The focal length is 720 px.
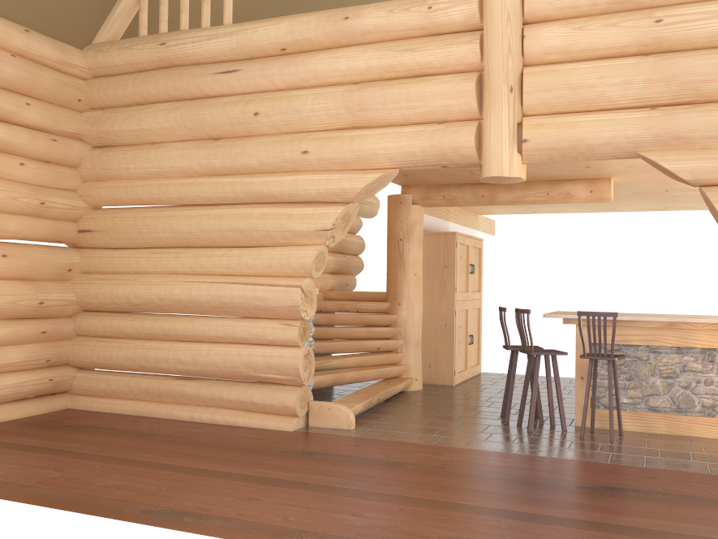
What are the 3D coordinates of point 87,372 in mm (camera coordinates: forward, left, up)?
(8808, 3327, -1266)

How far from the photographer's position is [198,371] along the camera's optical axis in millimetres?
8097

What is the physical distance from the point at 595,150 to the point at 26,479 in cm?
556

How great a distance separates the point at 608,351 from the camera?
807 centimetres

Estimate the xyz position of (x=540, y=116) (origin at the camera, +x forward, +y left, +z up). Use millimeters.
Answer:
(6785, -1713, 1441)

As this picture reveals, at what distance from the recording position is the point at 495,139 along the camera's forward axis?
676cm

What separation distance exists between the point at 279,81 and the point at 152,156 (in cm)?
179

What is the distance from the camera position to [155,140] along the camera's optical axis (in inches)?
337

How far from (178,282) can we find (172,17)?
3.84 meters

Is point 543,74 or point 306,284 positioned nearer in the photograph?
point 543,74

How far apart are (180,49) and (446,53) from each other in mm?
3197

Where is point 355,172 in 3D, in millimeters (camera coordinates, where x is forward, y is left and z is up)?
(7491, 34, 1008)

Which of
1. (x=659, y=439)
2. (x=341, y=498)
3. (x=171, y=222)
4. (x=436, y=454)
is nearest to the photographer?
(x=341, y=498)

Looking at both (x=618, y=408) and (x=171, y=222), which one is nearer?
(x=618, y=408)

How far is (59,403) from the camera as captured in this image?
8631 mm

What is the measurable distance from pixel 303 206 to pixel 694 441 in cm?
476

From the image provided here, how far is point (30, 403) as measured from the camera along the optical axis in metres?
8.29

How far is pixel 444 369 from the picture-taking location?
11.3 metres

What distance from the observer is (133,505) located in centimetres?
501

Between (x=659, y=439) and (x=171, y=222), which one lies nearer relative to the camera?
(x=659, y=439)

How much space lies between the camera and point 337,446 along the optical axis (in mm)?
6928

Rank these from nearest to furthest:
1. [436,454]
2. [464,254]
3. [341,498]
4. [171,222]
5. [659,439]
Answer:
[341,498]
[436,454]
[659,439]
[171,222]
[464,254]

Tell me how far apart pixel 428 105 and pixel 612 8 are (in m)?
1.88
